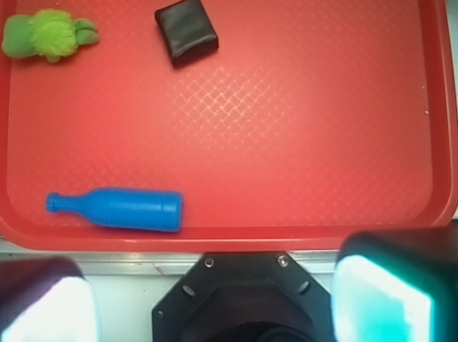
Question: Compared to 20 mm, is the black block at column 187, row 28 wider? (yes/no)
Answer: yes

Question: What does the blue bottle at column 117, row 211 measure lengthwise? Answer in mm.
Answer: About 109 mm, I think.

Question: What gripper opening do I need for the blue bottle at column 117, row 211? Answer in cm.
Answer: Maybe 3.1 cm.

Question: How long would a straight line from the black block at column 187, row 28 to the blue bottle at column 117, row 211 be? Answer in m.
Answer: Roughly 0.154 m.

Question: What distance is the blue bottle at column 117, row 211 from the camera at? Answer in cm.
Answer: Looks like 25.7 cm.

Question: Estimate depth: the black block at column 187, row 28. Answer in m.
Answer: Depth: 0.264 m.

